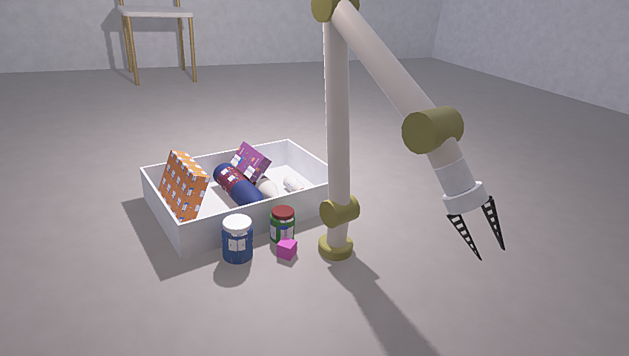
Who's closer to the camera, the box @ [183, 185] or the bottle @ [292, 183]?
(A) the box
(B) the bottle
(A) the box

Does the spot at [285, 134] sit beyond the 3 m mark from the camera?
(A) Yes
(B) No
(B) No

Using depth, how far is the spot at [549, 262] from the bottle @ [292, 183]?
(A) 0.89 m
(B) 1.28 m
(A) 0.89 m

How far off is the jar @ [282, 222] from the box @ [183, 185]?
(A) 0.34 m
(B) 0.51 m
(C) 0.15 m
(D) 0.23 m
(A) 0.34 m

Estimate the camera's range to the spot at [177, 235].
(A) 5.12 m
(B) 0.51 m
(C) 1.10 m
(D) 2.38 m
(C) 1.10 m

